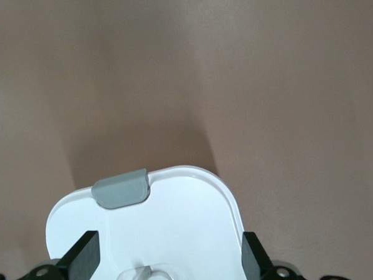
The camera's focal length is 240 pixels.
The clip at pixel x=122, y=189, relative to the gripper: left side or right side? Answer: Left.
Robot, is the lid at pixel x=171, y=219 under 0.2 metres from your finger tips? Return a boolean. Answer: True
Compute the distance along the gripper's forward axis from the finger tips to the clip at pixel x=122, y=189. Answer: 0.100 metres.
